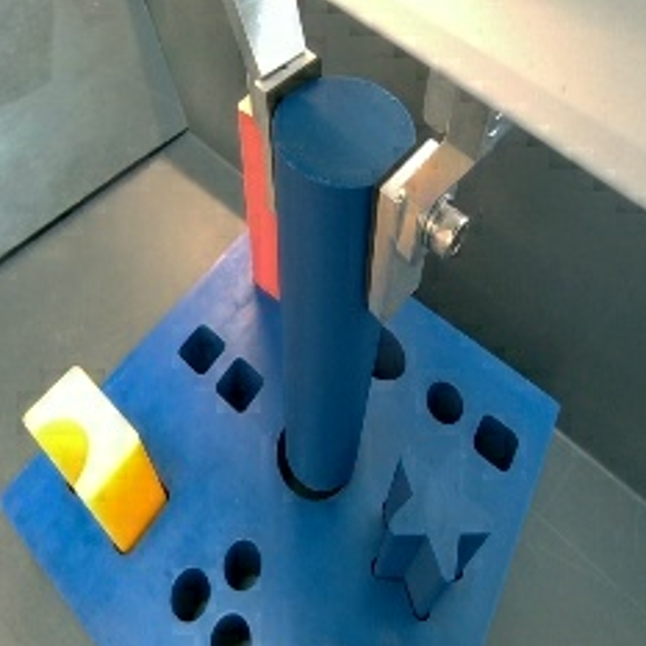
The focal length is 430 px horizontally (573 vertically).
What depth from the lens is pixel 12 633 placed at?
9.40 inches

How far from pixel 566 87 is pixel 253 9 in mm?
90

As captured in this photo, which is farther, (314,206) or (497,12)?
(314,206)

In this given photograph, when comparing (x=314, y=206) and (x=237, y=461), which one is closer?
(x=314, y=206)

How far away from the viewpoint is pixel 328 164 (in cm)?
11.6

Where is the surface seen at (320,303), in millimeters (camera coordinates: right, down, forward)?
(-1, -5, 143)

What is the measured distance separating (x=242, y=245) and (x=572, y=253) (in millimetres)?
223

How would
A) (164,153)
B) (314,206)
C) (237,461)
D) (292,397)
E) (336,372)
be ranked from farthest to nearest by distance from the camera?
(164,153) → (237,461) → (292,397) → (336,372) → (314,206)

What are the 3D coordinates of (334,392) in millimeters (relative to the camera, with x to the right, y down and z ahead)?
(4, 21, 173)

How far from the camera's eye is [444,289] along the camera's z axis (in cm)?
34.1

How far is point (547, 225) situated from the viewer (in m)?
0.278

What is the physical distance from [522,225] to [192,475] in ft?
0.783

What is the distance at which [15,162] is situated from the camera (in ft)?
1.218

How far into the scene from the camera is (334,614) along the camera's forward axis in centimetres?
20.6

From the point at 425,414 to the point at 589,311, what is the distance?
12.1 cm

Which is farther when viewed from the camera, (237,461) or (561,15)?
(237,461)

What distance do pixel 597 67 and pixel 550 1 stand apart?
1.0cm

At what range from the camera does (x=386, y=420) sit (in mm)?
256

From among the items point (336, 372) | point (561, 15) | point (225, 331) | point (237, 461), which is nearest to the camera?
point (561, 15)

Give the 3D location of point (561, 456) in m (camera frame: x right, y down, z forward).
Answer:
(0.169, 0.071, 0.306)

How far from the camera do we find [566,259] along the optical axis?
0.277 metres

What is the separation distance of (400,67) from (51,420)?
26.6 centimetres

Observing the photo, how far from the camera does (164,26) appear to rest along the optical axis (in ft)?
1.429
